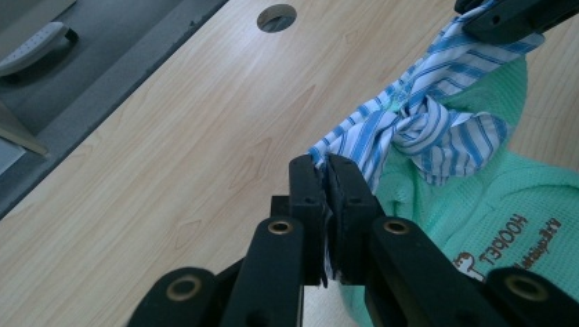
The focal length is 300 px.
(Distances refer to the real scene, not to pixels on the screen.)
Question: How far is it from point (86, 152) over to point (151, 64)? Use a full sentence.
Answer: Measured in 3D, the distance from point (86, 152) to point (151, 64) is 39.8 inches.

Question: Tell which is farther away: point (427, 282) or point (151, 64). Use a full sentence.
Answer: From the camera's viewpoint, the farther of point (427, 282) and point (151, 64) is point (151, 64).

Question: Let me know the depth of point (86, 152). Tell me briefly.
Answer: The range from the camera to point (86, 152) is 12.9 inches.

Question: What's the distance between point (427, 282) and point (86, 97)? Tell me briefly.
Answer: As the crow flies, point (427, 282) to point (86, 97) is 57.2 inches.

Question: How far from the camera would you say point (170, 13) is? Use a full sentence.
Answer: In this image, the depth of point (170, 13) is roughly 52.1 inches.

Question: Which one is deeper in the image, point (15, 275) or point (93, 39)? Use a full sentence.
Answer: Seen from the camera, of point (93, 39) and point (15, 275) the further one is point (93, 39).

